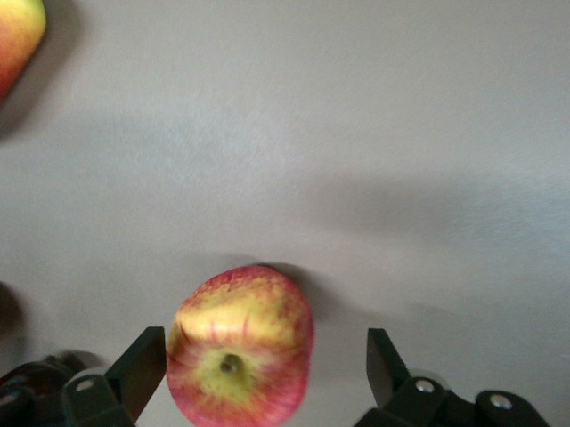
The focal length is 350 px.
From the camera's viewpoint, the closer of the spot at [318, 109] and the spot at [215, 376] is the spot at [215, 376].
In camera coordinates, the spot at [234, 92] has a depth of 191 millimeters.
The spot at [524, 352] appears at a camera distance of 186 millimeters.
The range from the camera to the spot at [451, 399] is 103 millimeters.
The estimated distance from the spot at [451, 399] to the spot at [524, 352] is 116 millimeters.
